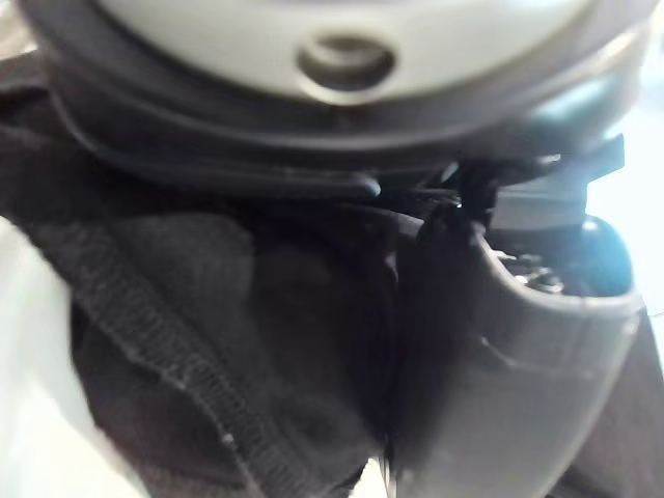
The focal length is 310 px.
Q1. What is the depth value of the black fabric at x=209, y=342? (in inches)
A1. 2.7 inches.

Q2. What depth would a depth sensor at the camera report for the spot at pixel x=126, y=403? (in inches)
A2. 2.9 inches.

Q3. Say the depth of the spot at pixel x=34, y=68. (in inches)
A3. 2.8 inches.

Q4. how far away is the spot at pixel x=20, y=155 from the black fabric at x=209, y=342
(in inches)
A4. 2.2 inches.

